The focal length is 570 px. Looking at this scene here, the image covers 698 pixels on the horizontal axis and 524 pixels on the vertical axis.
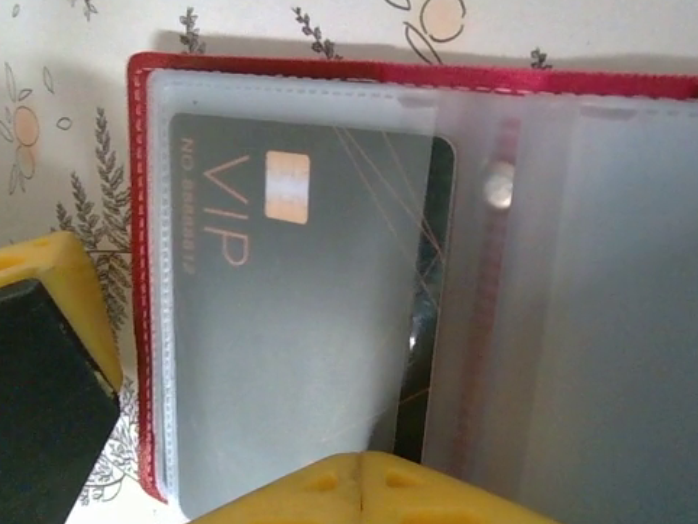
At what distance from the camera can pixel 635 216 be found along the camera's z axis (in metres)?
0.071

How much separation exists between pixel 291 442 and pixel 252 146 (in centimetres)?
5.6

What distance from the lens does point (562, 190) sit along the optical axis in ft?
0.248

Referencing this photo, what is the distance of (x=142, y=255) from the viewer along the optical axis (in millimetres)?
127

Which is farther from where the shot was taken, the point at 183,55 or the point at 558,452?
the point at 183,55

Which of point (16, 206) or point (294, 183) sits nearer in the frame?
point (294, 183)

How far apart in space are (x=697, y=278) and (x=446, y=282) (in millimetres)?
33

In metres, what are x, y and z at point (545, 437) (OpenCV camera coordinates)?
(0.029, 0.026, 0.083)

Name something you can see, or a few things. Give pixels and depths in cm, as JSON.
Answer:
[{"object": "card holder", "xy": [144, 280], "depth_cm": 12.8}, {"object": "dark VIP card", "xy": [275, 337], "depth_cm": 10.6}]

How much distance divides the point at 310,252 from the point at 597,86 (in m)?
0.051

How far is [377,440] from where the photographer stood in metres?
0.098

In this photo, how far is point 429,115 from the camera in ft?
0.274

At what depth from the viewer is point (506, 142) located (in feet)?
0.258

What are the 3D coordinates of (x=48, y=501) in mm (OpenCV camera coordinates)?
(-58, 47, 109)

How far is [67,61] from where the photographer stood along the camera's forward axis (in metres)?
0.139

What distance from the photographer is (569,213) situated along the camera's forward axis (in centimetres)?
7.6
